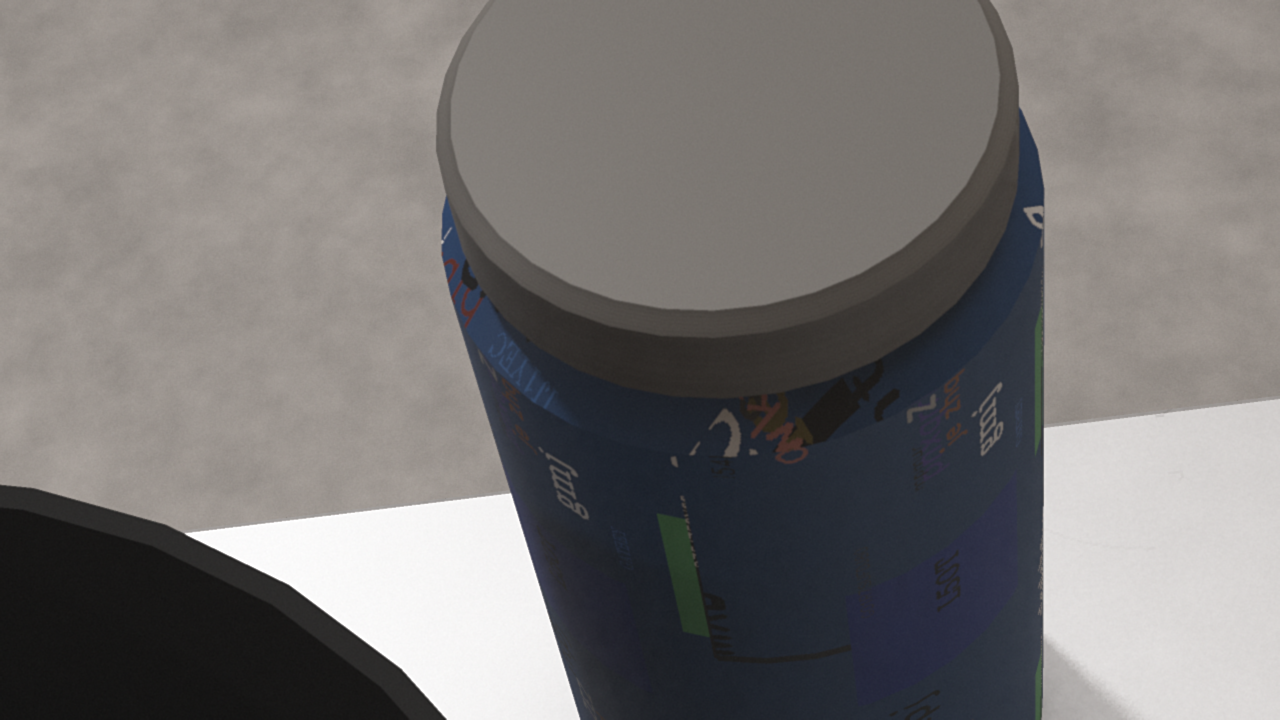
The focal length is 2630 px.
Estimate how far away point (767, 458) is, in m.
0.281
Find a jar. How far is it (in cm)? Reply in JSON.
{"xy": [760, 347], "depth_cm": 26.9}
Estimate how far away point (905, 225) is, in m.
0.270
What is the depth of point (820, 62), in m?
0.284
